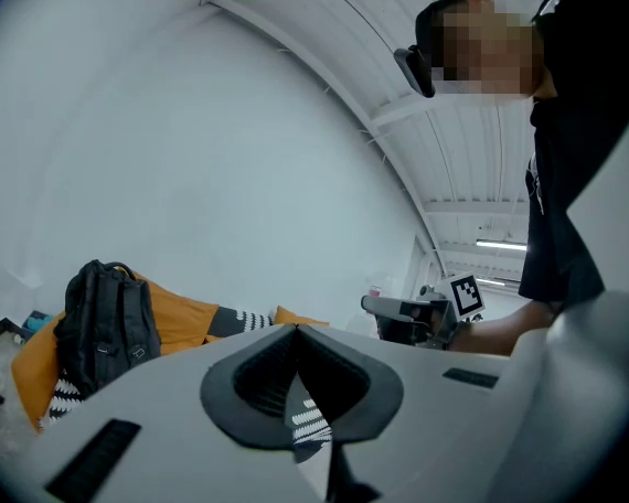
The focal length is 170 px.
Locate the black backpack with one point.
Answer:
(107,330)

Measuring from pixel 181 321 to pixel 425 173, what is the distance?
9.118ft

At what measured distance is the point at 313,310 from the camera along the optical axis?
54.59 inches

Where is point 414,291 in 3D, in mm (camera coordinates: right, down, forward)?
(2195, 895, 3392)

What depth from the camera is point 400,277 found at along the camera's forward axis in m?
2.426

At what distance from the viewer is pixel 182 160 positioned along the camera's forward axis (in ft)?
2.145

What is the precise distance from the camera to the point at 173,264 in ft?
2.316

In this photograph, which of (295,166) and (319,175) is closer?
(295,166)

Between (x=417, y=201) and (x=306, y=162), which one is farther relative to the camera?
(x=417, y=201)

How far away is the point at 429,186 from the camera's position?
207.9 cm

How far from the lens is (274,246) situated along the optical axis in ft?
3.569

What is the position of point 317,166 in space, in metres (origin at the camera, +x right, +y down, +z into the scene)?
(0.031, -0.678, 1.225)

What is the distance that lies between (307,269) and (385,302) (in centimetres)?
105.9

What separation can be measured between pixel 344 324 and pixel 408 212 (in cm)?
191.3

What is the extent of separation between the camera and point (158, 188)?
1.972ft

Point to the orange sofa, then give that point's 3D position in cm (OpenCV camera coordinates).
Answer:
(184,324), at (-56.2, 33.6, 58.1)

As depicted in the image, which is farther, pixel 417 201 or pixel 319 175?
pixel 417 201

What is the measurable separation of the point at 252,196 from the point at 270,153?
12.99 inches

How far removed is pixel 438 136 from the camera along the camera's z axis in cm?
130.0
